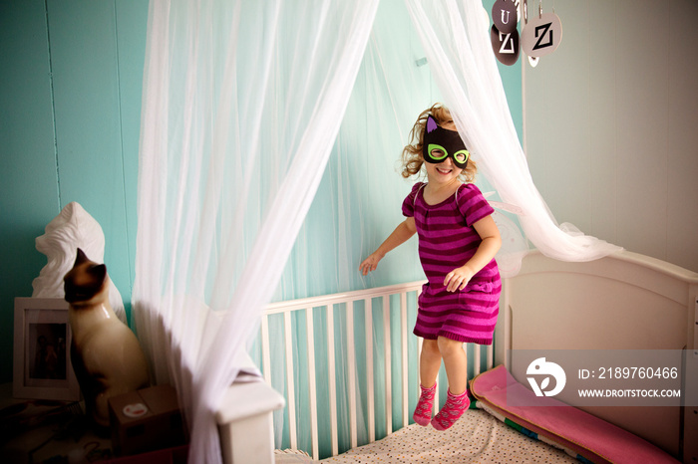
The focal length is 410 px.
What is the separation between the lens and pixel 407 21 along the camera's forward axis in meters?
1.52

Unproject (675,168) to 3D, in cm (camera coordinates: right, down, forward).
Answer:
(127, -25, 159)

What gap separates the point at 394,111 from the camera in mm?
1521

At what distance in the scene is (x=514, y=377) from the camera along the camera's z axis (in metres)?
2.04

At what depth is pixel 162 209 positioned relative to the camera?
3.37ft

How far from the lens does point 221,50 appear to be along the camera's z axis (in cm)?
93

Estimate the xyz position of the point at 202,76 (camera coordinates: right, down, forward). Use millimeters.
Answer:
(-331, -354, 923)

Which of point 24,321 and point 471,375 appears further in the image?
point 471,375

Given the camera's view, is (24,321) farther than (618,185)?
No

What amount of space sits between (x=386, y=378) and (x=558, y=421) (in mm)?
716

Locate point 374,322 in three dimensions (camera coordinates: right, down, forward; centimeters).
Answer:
(11, 39, 175)

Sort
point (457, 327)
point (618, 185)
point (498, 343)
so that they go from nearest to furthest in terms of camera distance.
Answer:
point (457, 327)
point (618, 185)
point (498, 343)

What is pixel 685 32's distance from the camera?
1530 mm

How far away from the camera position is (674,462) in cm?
136

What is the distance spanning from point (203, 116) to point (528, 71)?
183 centimetres

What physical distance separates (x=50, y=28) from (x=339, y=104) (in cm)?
99

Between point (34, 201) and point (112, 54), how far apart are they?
1.68 feet

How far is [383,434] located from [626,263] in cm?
122

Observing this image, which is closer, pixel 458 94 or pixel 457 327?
pixel 458 94

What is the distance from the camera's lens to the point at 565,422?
1652 mm

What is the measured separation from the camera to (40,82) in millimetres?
1209

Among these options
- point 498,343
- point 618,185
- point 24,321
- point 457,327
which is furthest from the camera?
point 498,343

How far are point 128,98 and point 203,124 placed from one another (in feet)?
1.84
